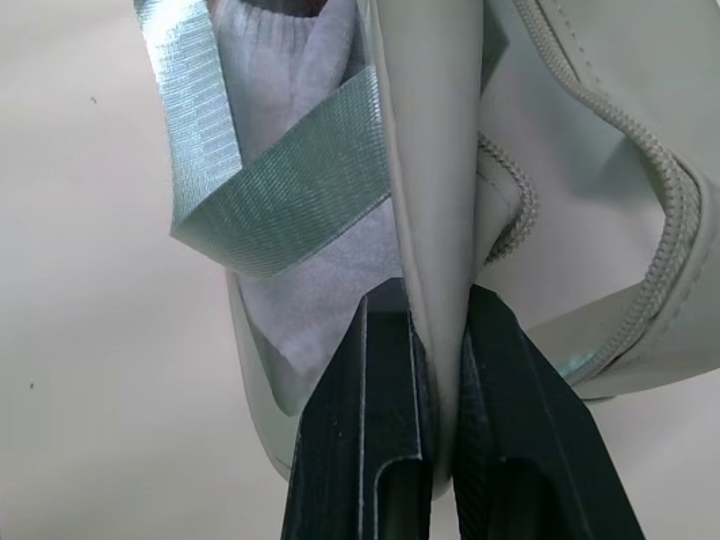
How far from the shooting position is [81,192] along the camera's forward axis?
21.4 centimetres

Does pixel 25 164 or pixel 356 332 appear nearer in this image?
pixel 356 332

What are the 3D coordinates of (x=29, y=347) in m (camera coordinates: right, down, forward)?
(-0.118, 0.028, 0.194)

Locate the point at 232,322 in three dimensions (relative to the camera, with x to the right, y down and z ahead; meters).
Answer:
(-0.049, 0.020, 0.210)

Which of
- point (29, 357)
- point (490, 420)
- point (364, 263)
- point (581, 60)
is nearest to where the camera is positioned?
point (490, 420)

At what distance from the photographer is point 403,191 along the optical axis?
7.0 centimetres

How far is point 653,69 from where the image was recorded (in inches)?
3.67

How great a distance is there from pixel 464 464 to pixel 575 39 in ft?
0.24

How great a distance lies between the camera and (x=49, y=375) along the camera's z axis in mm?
193

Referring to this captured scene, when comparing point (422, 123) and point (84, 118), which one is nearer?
point (422, 123)

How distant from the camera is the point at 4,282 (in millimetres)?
199

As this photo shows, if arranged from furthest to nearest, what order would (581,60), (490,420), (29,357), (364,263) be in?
(29,357) → (364,263) → (581,60) → (490,420)

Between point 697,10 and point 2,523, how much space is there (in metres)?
0.24

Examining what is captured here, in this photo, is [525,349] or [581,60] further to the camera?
[581,60]

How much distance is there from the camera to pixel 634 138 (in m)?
0.08

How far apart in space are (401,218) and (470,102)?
1.9 centimetres

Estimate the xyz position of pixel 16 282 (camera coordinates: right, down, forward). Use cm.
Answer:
(-12.6, 0.4, 20.0)

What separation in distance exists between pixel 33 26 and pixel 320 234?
200mm

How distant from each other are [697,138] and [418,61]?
2.03 inches

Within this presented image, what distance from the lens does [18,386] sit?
190 mm

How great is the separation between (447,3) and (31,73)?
21.8cm

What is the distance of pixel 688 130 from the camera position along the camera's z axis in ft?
0.29

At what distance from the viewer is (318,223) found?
0.11 m
